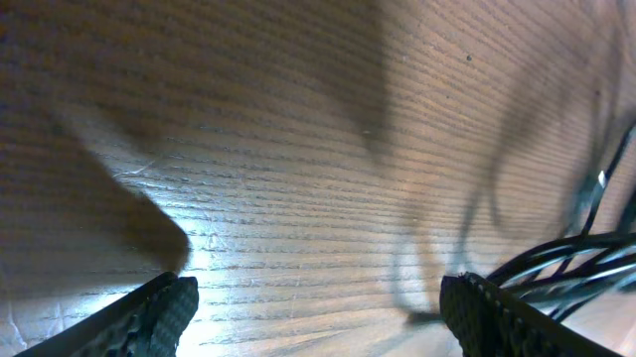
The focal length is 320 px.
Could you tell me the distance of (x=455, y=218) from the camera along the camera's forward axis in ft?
0.561

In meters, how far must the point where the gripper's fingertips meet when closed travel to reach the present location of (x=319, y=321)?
0.057

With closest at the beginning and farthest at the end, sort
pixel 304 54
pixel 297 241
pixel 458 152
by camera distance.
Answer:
pixel 304 54
pixel 297 241
pixel 458 152

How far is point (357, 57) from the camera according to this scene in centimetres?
10.3

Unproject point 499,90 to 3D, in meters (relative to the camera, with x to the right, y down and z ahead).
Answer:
(0.083, -0.041, 0.149)

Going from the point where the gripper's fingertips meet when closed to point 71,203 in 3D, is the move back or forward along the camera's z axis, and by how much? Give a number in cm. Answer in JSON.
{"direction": "back", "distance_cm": 1.8}

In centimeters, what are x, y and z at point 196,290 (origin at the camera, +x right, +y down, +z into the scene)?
(-4.0, 3.6, 10.4)

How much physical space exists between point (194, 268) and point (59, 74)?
63mm

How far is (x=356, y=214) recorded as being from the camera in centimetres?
13.0

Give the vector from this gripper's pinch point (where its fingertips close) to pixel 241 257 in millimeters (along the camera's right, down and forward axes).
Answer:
(-26, -7, 14)

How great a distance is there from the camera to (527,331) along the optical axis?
0.206ft

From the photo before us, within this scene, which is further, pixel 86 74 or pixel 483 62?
pixel 483 62

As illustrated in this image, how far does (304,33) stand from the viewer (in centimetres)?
9.2

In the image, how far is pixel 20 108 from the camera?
0.219 ft

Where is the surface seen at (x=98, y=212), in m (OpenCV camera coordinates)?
(-0.057, 0.009, 0.082)

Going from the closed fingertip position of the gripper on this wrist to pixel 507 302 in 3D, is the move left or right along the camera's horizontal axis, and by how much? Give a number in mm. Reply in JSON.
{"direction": "right", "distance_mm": 43}

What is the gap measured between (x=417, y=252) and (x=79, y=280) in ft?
0.456

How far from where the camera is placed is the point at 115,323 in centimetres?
6.5

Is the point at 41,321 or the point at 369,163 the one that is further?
the point at 369,163

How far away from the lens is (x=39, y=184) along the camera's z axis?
0.240 ft

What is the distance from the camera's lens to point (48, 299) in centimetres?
8.3

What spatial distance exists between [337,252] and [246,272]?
0.038m

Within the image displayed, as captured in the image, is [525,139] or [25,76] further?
[525,139]

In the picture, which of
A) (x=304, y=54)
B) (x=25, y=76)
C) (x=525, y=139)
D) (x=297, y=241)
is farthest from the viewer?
(x=525, y=139)

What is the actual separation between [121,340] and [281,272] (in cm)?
6.1

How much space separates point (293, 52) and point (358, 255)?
8.8 cm

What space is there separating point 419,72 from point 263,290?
0.100m
